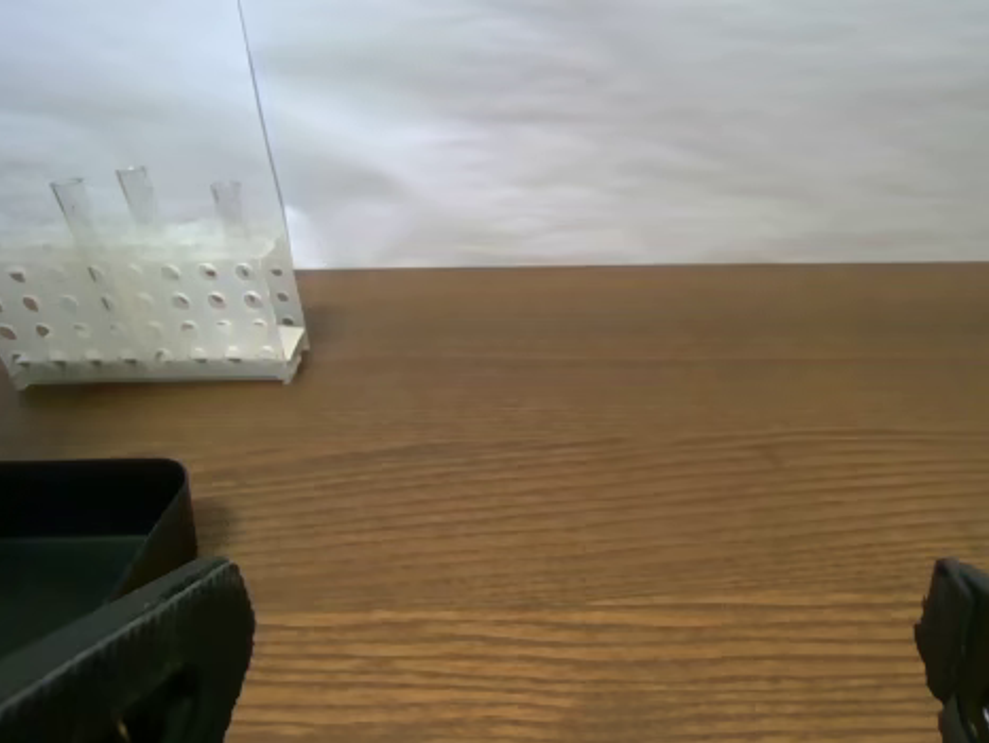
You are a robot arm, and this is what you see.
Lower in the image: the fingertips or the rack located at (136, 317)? the fingertips
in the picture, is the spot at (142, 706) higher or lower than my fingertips lower
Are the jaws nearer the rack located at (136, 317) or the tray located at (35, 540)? tray
